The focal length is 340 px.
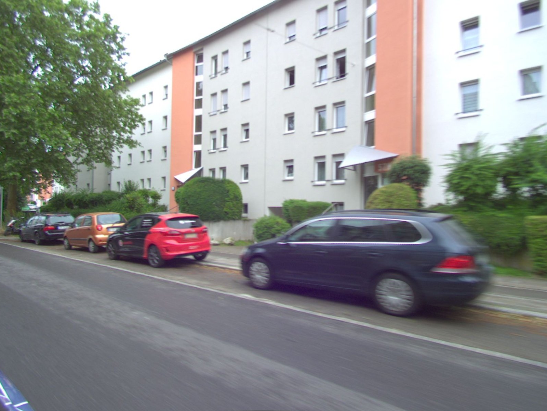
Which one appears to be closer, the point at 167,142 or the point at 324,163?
the point at 324,163

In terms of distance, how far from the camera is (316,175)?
1897cm

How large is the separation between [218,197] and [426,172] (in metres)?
11.0

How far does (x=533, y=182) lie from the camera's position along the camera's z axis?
9.97 meters

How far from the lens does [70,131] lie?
73.8 ft

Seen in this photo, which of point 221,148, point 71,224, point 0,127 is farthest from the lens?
point 221,148

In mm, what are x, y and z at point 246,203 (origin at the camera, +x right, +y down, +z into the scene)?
(-1760, -105, 21978)

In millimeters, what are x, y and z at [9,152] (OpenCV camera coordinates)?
(-15541, -3012, 19623)

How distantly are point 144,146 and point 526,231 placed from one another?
1207 inches

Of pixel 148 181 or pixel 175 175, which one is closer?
pixel 175 175

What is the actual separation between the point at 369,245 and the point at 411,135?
37.7ft

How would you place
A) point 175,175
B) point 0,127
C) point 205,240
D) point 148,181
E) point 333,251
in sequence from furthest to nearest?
1. point 148,181
2. point 175,175
3. point 0,127
4. point 205,240
5. point 333,251

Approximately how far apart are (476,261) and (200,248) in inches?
270

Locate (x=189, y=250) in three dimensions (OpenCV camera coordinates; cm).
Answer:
(-228, 119, 918)

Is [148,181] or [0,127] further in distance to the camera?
[148,181]

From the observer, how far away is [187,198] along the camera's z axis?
19500mm

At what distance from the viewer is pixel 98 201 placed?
94.7 ft

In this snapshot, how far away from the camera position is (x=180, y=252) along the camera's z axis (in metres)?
8.99

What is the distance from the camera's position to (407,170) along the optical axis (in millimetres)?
12144

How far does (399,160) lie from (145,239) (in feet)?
30.1

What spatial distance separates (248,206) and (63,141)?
1154 cm

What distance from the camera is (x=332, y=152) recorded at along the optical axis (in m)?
18.1

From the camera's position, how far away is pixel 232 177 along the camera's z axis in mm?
22898
